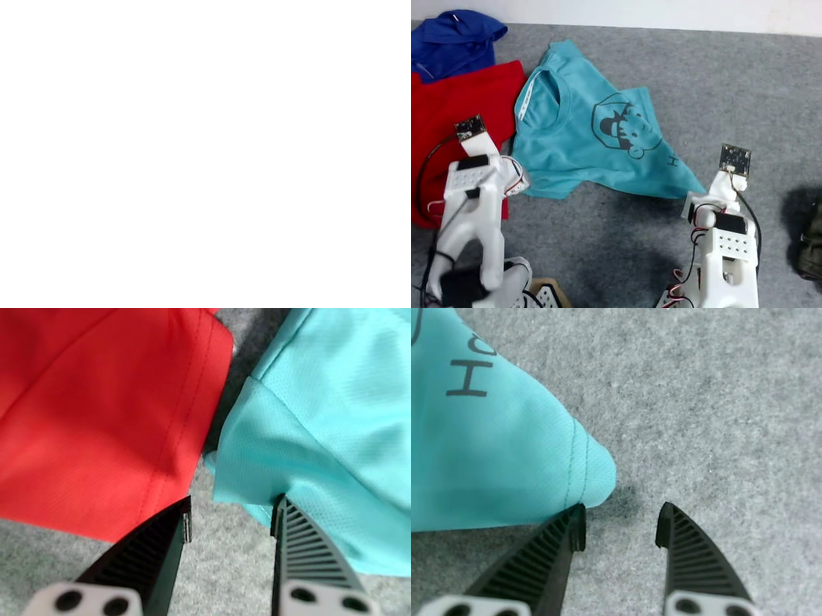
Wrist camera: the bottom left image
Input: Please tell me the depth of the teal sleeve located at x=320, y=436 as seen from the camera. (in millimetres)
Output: About 139mm.
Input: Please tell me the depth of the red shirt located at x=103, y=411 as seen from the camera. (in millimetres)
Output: About 130mm.
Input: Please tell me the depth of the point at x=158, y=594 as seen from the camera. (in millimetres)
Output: About 87mm.
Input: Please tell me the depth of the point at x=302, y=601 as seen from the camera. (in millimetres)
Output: About 73mm.
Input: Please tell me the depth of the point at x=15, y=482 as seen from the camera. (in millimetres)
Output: About 135mm.
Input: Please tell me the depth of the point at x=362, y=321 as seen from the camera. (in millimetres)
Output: About 126mm.
